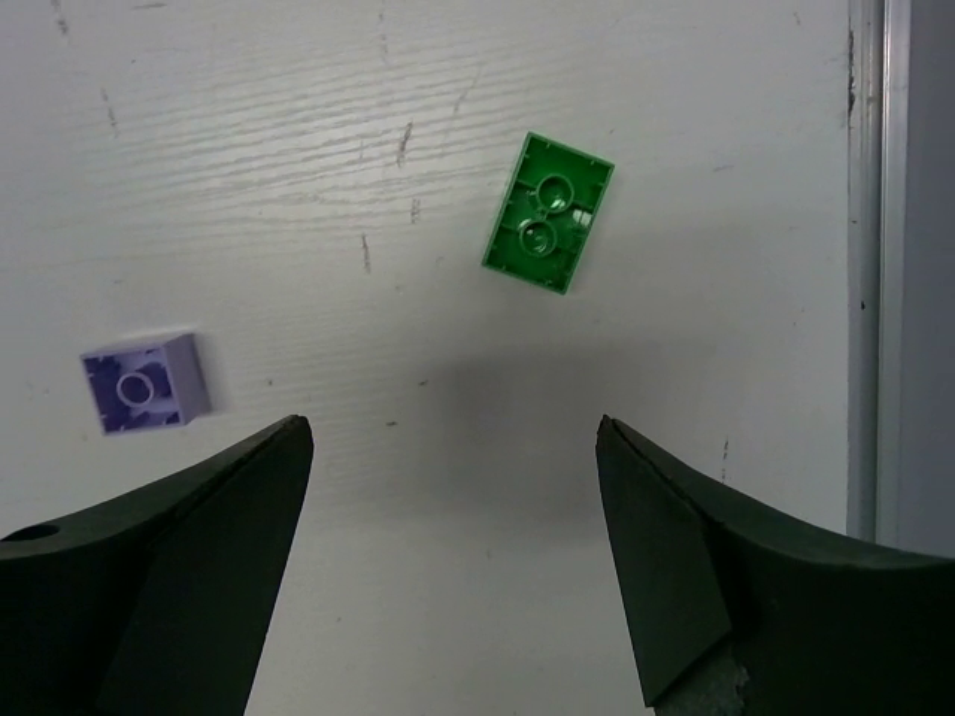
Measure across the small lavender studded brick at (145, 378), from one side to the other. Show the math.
Real size ≈ 3.2 cm
Opposite edges: (139, 342), (154, 427)
Size in pixels = √((154 − 139)² + (427 − 342)²) = 86 px
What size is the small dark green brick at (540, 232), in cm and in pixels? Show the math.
Real size ≈ 4.7 cm
Opposite edges: (524, 279), (571, 150)
Size in pixels = √((571 − 524)² + (279 − 150)²) = 137 px
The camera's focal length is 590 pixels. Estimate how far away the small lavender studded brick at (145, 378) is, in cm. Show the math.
Depth = focal length × real size ÷ size in pixels = 590 × 3.2 ÷ 86 = 22.0 cm
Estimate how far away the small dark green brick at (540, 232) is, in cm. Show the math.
Depth = focal length × real size ÷ size in pixels = 590 × 4.7 ÷ 137 = 20.2 cm
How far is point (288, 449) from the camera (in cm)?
13.1
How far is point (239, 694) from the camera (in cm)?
10.6
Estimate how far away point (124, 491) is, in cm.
24.7
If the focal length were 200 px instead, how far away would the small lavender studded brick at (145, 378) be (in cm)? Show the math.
Depth = focal length × real size ÷ size in pixels = 200 × 3.2 ÷ 86 = 7.4 cm
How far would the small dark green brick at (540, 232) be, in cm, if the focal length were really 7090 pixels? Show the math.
Depth = focal length × real size ÷ size in pixels = 7090 × 4.7 ÷ 137 = 243.2 cm
